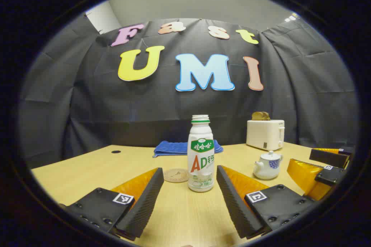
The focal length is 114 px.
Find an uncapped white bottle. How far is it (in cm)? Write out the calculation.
Position in the image: (202, 154)
Edge pixels: (186, 153), (214, 153)
Size in pixels = 214 - 186 = 28 px
Actual size ~ 6.0 cm
Distance = focal length * actual size / size in pixels = 114 * 6.0 / 28 = 24.4 cm
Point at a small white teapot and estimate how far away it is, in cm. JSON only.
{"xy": [268, 165], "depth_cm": 22.2}
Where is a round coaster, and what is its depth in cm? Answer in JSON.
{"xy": [176, 175], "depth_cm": 33.4}
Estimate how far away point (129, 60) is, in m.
0.648
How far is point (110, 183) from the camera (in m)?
0.243
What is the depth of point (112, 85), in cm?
64.5
